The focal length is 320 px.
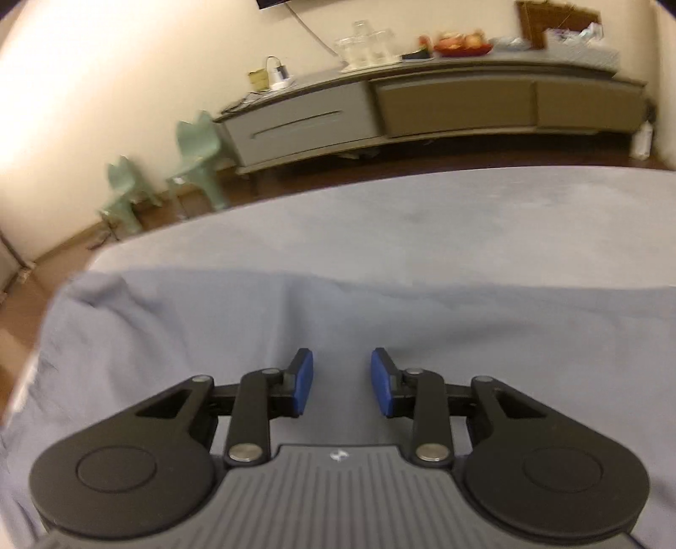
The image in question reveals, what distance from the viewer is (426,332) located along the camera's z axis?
0.531ft

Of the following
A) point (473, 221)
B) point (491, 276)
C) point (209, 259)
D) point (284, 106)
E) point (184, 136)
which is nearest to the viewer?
point (491, 276)

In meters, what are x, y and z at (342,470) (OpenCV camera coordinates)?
(0.000, 0.035, 0.054)

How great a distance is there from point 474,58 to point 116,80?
1.929 metres

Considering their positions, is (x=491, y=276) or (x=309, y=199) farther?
(x=309, y=199)

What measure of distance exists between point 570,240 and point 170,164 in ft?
7.011

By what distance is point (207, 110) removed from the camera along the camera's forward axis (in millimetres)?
1420

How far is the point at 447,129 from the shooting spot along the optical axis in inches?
39.63

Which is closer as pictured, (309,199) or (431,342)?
(431,342)

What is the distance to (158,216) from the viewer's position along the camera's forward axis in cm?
175.5

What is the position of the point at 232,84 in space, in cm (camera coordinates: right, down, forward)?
(-55.6, -104.5, 130.1)

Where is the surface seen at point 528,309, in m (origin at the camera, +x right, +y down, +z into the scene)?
(0.106, 0.012, 0.156)

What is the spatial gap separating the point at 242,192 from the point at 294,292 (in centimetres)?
144.7

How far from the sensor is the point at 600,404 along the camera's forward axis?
106mm

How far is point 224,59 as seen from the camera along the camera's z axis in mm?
1192

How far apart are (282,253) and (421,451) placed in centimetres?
21.4

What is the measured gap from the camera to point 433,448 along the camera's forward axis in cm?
6.0

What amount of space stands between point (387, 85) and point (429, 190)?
0.919 meters

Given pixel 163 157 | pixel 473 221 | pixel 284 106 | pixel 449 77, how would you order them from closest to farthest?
pixel 473 221, pixel 449 77, pixel 284 106, pixel 163 157

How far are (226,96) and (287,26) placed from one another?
0.505m

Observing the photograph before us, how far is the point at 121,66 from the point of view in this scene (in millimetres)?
1152

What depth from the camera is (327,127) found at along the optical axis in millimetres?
1114

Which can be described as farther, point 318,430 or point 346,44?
point 346,44
